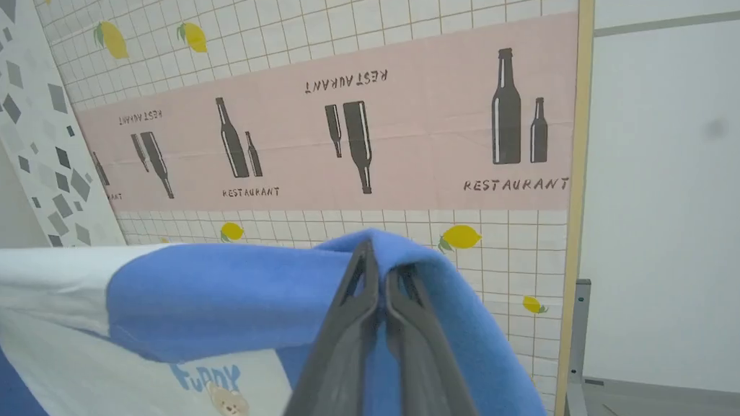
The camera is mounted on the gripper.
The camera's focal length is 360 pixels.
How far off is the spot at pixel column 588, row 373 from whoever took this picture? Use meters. Around 0.90 m.
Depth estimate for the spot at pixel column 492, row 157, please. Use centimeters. Maybe 63 cm.
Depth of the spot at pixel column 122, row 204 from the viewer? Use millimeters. 1083 mm.
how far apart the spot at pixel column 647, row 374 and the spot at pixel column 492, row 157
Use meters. It's about 0.71 m.
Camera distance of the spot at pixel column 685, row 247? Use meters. Maybe 0.72 m.
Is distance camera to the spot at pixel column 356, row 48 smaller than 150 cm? Yep.
